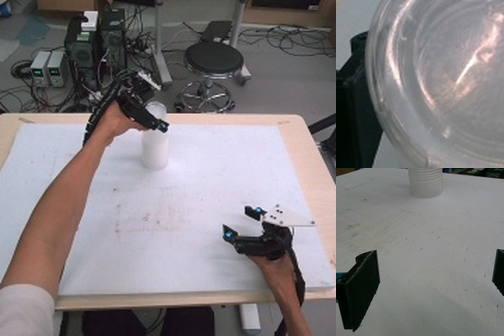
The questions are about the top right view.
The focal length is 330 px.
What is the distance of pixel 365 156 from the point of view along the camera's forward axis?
8.8 centimetres

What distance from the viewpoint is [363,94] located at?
0.085 metres

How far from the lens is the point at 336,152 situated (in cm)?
8.6

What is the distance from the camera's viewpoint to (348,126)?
0.272ft
